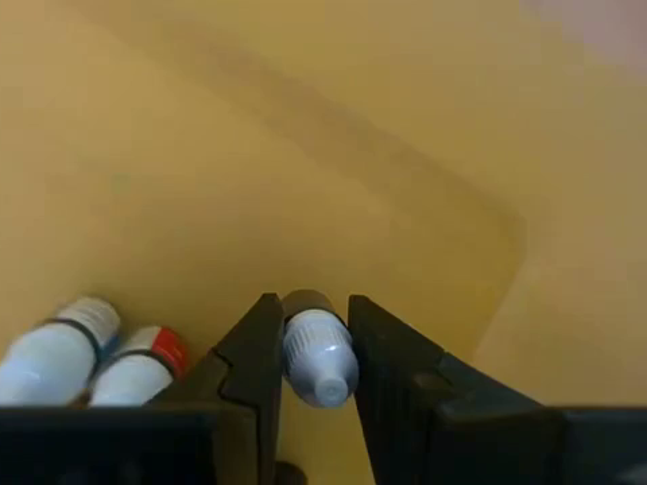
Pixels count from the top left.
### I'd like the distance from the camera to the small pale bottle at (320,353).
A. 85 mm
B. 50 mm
A.

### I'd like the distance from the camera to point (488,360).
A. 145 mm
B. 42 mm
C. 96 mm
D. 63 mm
A.

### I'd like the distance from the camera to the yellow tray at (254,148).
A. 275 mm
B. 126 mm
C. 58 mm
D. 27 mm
B.

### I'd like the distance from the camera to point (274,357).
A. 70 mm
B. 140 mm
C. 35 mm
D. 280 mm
A.

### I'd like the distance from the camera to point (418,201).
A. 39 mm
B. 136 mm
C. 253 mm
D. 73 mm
B.

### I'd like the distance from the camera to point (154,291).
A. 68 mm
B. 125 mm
B.

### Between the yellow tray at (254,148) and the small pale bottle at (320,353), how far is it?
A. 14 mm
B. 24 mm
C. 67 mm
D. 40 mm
C.

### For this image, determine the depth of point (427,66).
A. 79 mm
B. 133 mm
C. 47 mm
B.

